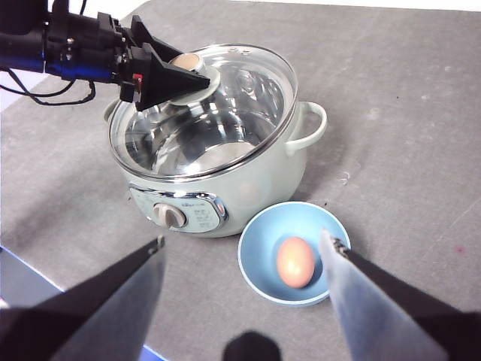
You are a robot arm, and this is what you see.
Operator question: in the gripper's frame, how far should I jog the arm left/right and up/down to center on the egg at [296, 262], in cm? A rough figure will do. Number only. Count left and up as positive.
[-5, -14]
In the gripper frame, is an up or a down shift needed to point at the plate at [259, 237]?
down
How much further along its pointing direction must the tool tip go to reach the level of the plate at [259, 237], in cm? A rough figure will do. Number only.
23
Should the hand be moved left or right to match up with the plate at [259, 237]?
right
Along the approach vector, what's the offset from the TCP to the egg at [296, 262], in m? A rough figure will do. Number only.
0.19
